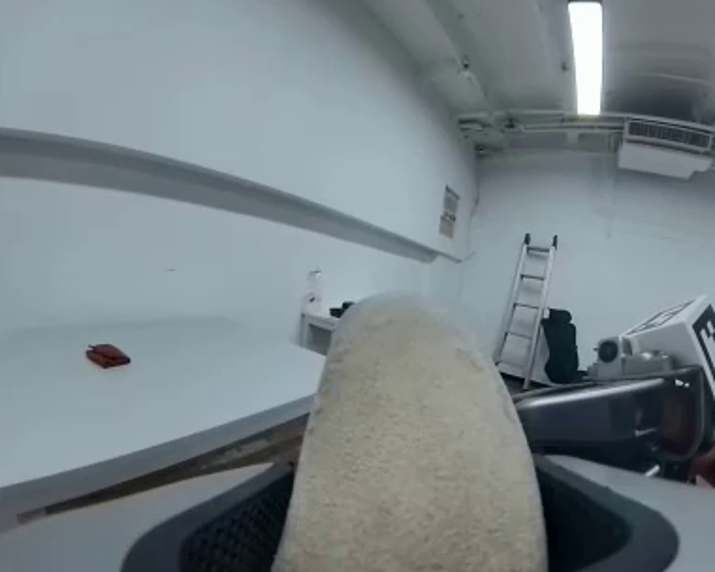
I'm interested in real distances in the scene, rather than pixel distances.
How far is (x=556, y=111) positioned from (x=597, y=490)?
11.159 feet

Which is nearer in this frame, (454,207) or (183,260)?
(183,260)

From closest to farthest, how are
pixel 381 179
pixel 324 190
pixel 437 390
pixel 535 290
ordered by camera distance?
pixel 437 390
pixel 324 190
pixel 381 179
pixel 535 290

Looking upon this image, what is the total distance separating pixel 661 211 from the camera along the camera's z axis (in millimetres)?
2110

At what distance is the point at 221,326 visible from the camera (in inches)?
51.35

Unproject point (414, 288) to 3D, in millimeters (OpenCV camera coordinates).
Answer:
(605, 23, 2989)

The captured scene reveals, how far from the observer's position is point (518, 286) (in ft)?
9.989

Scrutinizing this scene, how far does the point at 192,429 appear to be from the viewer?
0.479 m

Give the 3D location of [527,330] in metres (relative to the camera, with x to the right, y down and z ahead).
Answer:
(2.019, 0.491, 2.958)

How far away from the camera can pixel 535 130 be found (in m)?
2.595

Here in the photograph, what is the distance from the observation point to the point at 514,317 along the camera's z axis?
3077 millimetres

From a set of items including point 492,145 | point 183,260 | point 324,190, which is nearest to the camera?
point 183,260

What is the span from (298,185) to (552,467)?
1.756 meters

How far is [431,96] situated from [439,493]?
10.550ft

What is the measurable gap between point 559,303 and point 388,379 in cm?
356.8

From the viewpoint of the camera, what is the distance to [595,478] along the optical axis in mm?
48

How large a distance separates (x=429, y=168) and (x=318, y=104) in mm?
1383

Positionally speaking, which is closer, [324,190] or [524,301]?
[324,190]

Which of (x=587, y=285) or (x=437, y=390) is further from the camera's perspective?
(x=587, y=285)

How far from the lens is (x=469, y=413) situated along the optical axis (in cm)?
6.9

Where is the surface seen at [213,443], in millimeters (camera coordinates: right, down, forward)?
(-299, 297, 501)

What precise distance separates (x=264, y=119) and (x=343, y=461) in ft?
5.640

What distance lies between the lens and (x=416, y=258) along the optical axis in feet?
9.610
